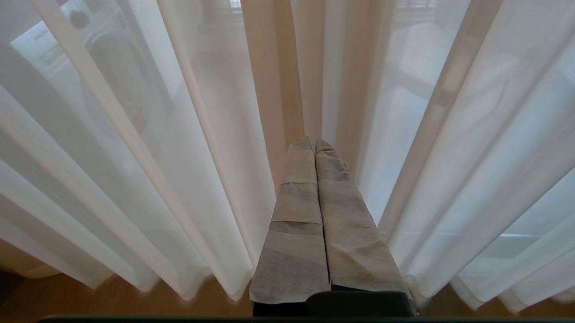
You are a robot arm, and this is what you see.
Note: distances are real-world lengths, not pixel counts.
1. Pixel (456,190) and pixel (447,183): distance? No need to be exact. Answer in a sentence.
The real-world distance between pixel (456,190) and pixel (447,183) is approximately 31 mm.
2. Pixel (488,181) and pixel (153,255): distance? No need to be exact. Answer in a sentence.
The real-world distance between pixel (488,181) and pixel (153,255) is approximately 977 mm.
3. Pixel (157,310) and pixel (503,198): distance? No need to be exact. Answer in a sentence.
The real-world distance between pixel (157,310) and pixel (503,198) is approximately 1193 mm.
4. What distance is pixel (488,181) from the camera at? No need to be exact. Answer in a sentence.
The distance between the lens and pixel (488,181) is 656 mm.
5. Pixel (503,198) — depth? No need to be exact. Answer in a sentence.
From the lens, pixel (503,198) is about 669 mm away.
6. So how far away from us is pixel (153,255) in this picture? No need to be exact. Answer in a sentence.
The distance from the camera to pixel (153,255) is 951 mm.
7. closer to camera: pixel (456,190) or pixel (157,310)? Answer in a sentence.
Pixel (456,190) and pixel (157,310) differ in depth, and the closer of them is pixel (456,190).
